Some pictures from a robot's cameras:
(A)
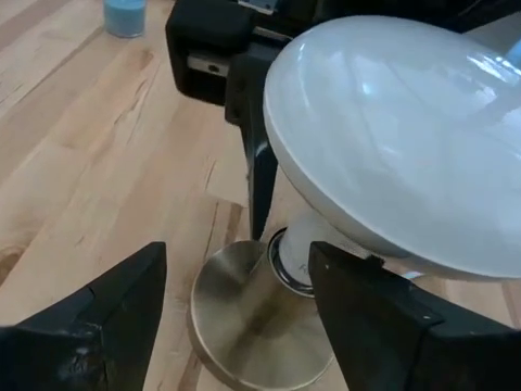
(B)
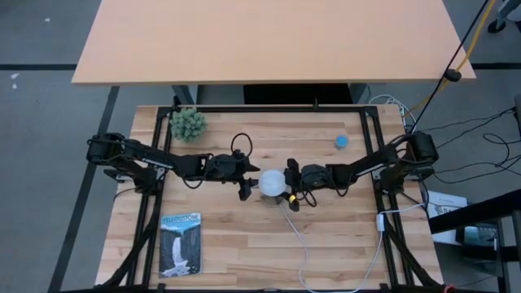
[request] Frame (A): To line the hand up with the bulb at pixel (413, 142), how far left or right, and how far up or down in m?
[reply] 0.036 m to the right / 0.041 m up
